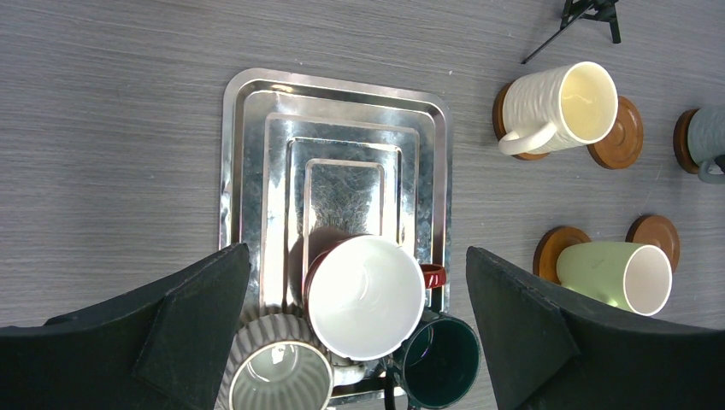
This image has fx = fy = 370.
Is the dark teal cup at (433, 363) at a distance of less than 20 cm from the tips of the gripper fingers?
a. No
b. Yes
a
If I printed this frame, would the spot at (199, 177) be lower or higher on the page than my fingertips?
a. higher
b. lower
a
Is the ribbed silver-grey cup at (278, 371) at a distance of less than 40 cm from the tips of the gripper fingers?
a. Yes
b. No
a
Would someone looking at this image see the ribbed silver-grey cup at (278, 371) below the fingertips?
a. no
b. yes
b
